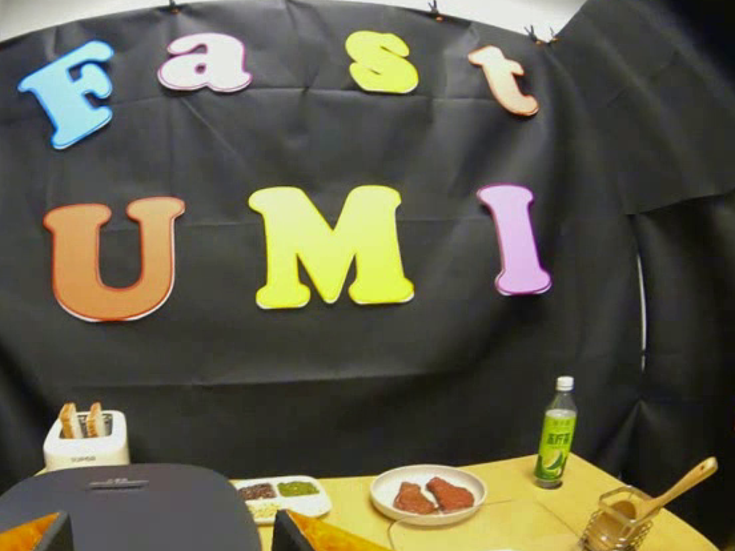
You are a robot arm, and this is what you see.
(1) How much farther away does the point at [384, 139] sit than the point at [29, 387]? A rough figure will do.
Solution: Approx. 36 cm
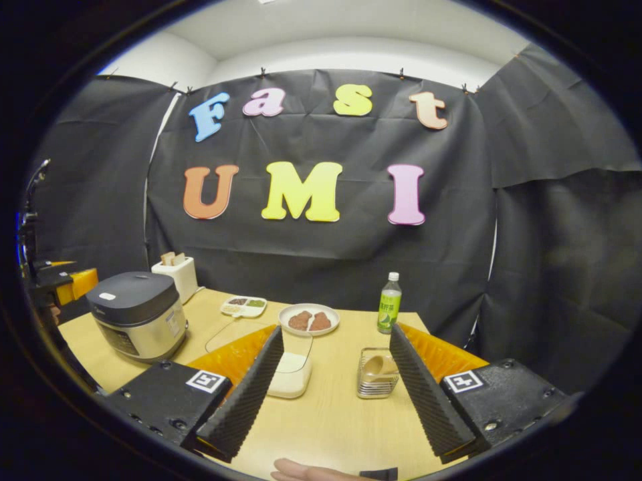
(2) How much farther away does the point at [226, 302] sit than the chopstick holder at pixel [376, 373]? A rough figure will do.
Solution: Approx. 43 cm
